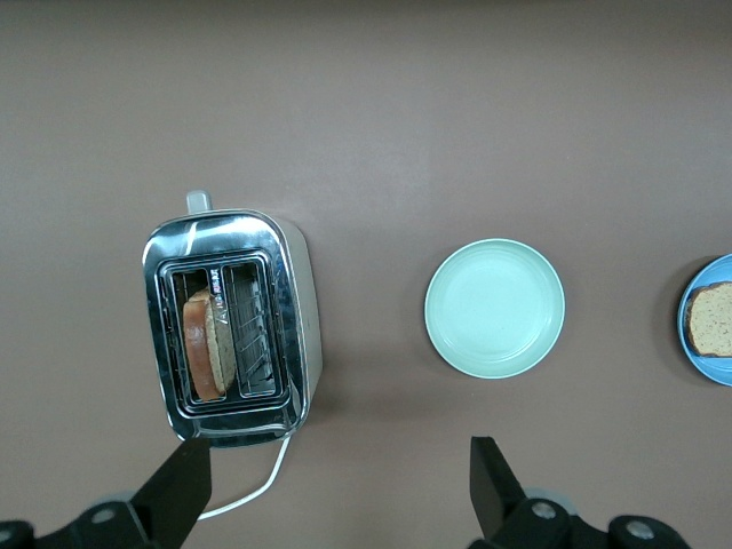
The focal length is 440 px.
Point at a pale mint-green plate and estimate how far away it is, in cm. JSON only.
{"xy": [494, 303], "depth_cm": 63.4}
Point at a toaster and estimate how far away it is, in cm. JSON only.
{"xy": [245, 256], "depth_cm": 44.7}
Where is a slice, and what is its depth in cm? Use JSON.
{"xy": [710, 303], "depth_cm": 62.8}
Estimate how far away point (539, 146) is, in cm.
62.4
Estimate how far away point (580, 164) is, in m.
0.627
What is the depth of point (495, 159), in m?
0.624
